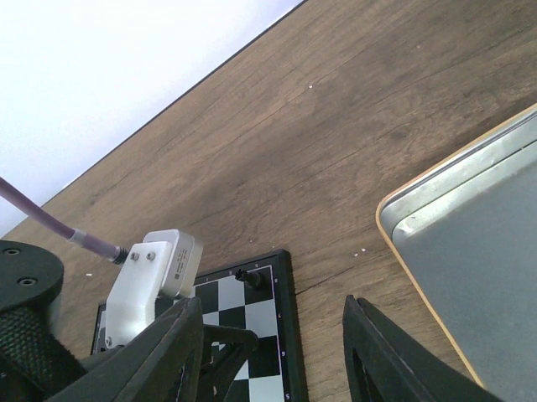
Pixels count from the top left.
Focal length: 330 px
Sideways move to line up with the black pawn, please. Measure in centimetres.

1.6 to the left

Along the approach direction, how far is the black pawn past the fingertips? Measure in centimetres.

17.7

